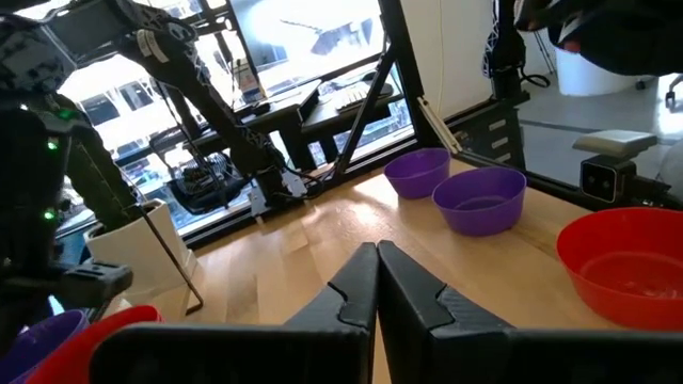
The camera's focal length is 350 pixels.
Need to know if the point at 108,86 is further from the camera than the point at 18,22.
yes
Please report the distance between the lens and the point at 281,270. In cm, please.
54.9
what's the gap in depth from the point at 36,133 to the point at 171,292
In cm, please.
28.8
What's the depth to the point at 352,53 in cm?
331.4
Let me know the depth of the point at 471,232. In cm, please.
45.3
